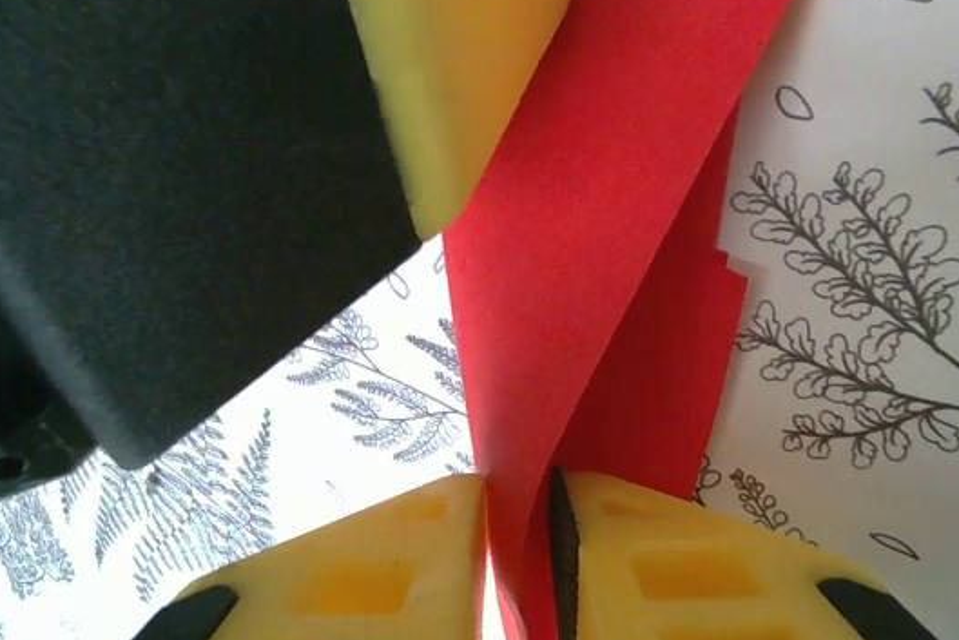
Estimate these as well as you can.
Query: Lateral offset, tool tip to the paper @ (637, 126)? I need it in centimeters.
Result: Right by 1.3 centimeters
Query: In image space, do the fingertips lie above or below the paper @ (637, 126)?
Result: Below
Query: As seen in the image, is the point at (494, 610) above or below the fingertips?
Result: Below
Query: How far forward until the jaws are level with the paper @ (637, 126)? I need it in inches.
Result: 0.4 inches
